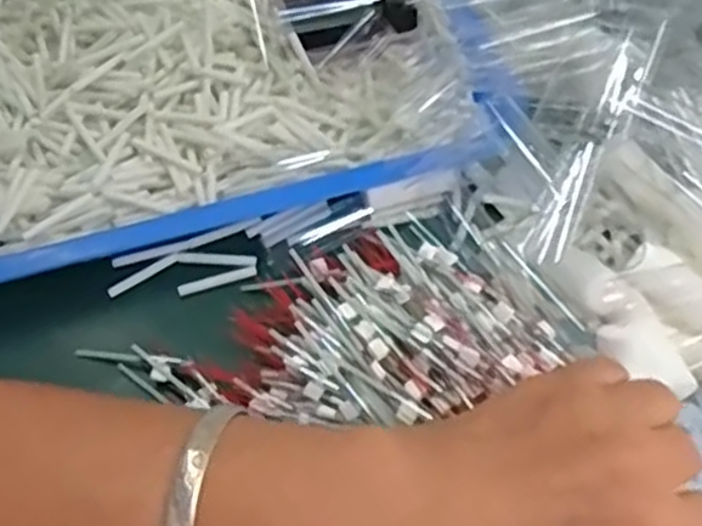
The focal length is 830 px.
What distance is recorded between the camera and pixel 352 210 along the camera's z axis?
431 millimetres

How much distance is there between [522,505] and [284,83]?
0.839 feet

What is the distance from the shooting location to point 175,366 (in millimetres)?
389

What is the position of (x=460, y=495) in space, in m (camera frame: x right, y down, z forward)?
(0.033, 0.072, 0.286)

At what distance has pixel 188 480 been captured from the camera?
27.9 cm

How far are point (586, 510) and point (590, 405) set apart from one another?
37 millimetres

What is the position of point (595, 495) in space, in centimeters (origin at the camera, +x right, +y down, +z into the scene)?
(7.5, 7.0, 28.6)

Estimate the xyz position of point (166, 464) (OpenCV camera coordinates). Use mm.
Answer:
(-62, 65, 280)

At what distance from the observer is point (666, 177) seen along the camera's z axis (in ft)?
1.317

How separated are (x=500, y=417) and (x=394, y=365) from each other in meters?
0.079

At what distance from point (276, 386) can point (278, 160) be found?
0.400 ft

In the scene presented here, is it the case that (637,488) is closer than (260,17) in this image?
Yes

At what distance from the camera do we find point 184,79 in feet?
1.428

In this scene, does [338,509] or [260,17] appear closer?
[338,509]

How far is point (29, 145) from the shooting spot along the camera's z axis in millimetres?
427

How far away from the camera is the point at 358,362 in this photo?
14.76 inches

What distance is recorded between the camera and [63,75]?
1.433 feet

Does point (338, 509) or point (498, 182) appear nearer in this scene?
point (338, 509)

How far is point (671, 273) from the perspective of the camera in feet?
1.253

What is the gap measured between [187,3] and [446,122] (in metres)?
0.159

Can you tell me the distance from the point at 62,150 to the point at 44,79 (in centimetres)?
4.7
